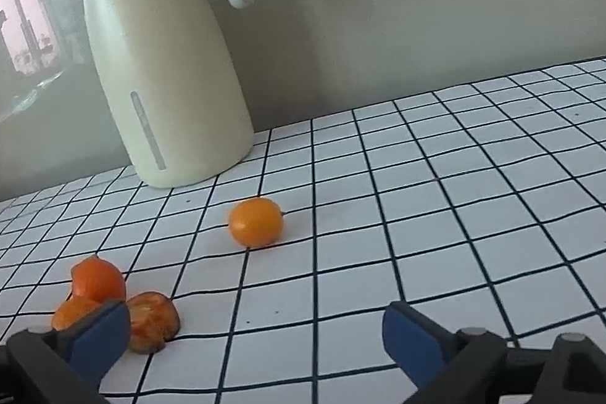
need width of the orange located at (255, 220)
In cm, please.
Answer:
around 3.6cm
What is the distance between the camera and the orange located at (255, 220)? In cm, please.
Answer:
around 30.1cm
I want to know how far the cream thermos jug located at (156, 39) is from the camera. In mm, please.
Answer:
around 387mm
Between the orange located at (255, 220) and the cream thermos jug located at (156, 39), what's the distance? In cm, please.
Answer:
around 19.8cm
